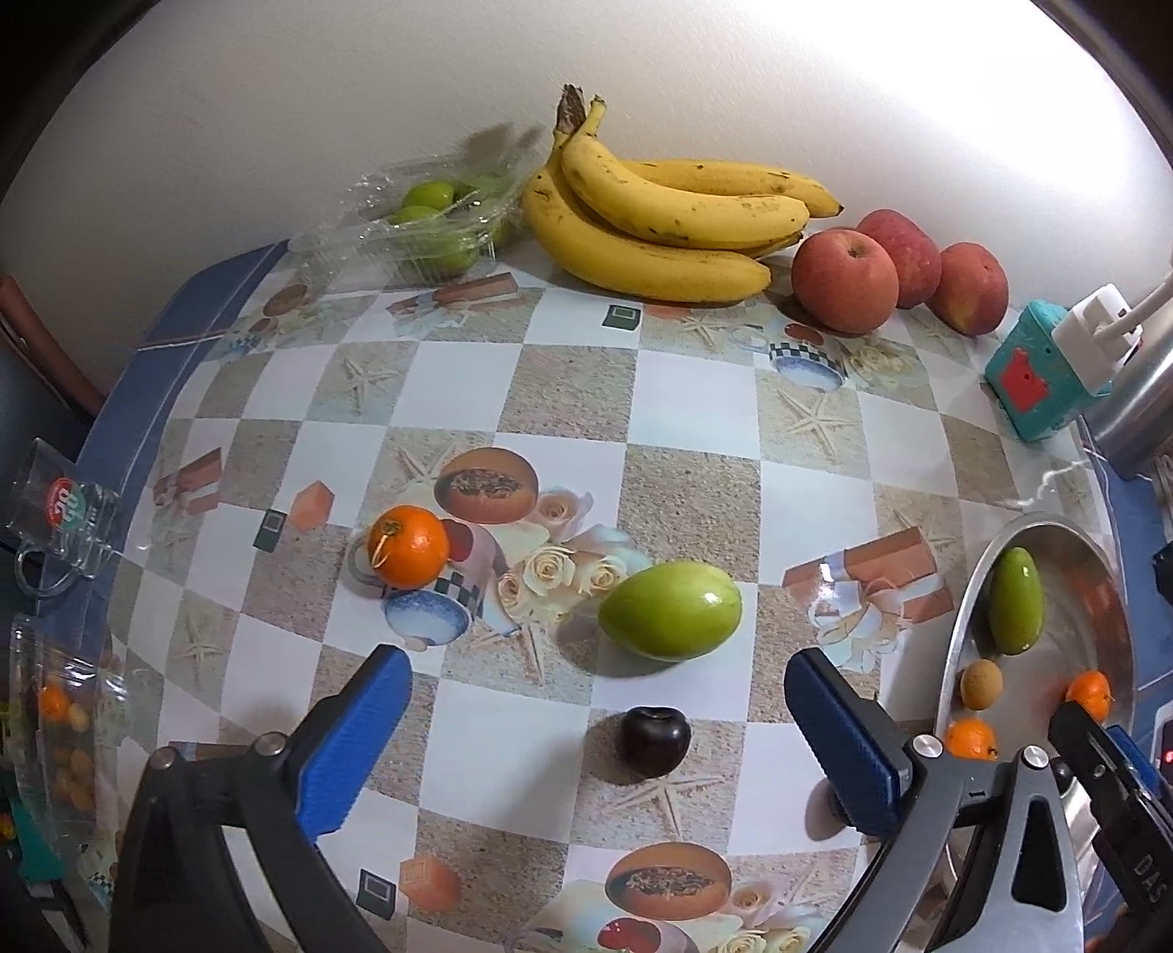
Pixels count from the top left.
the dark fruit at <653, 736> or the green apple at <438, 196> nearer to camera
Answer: The dark fruit is closest.
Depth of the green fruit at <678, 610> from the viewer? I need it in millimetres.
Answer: 155 mm.
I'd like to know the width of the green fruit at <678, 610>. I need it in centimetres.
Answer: Just about 3.7 cm.
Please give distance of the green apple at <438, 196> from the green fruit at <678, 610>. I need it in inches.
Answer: Somewhere around 14.5 in.
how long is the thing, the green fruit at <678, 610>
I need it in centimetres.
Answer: My estimate is 5.4 cm.
